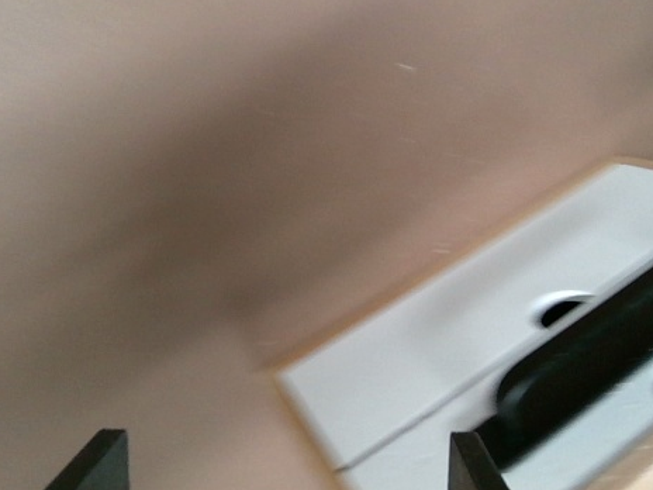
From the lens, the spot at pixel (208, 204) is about 0.335 m away.
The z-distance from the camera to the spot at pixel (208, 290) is 0.351 m.
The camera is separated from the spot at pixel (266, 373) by 0.389 m.
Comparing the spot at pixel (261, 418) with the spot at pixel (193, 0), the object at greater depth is the spot at pixel (261, 418).
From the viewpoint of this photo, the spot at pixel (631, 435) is 0.264 m away.
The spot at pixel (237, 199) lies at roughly 0.341 m from the camera.
